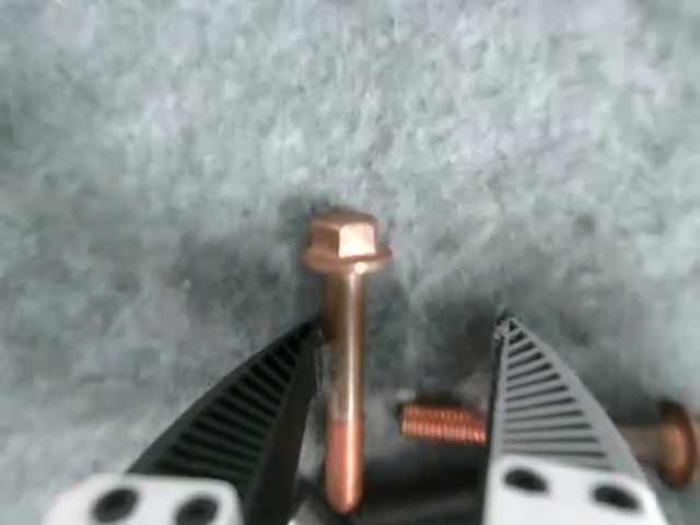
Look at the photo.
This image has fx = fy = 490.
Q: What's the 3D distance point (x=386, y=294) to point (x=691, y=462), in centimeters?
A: 8.1
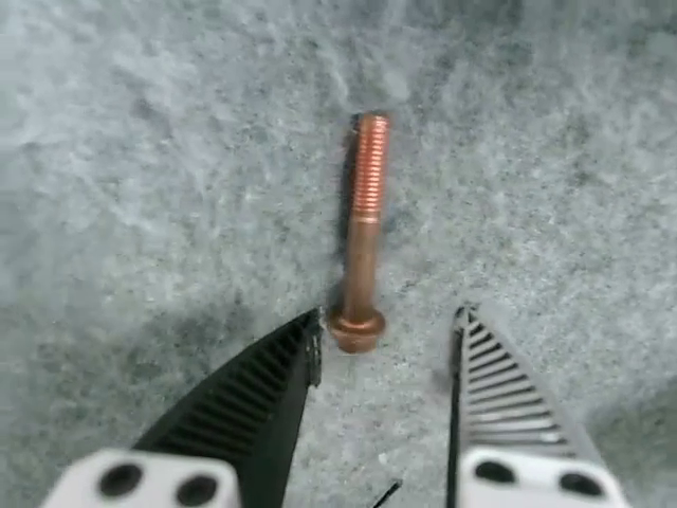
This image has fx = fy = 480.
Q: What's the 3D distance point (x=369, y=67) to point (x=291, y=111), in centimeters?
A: 2.4
